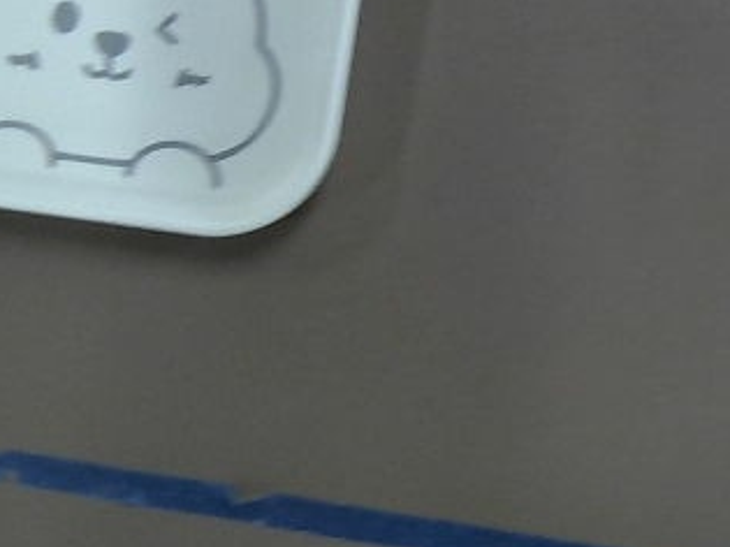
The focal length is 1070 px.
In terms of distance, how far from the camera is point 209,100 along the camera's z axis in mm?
322

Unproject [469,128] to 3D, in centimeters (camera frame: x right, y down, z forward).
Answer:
(3.0, -4.2, 31.0)

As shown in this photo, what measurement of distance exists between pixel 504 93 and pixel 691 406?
0.10 metres

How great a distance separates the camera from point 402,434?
313 mm

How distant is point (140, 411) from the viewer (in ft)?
1.07

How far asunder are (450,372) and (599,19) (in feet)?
0.36

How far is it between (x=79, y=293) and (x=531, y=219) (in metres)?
0.14

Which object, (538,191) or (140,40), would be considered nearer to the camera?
(538,191)

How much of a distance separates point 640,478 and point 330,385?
93 millimetres

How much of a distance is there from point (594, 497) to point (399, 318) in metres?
0.08

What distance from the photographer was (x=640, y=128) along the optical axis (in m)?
0.30

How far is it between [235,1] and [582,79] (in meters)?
0.10

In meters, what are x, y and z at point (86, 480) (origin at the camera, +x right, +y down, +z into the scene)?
(-0.080, 0.061, 0.331)

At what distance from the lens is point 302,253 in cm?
31.9

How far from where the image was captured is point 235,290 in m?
0.32

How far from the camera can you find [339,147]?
0.32 meters

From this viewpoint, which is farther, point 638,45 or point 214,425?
point 214,425

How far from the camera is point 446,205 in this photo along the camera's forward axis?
311 mm

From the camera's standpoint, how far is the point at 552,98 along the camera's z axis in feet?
1.00

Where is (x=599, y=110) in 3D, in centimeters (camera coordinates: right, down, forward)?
(6.7, -4.7, 30.3)
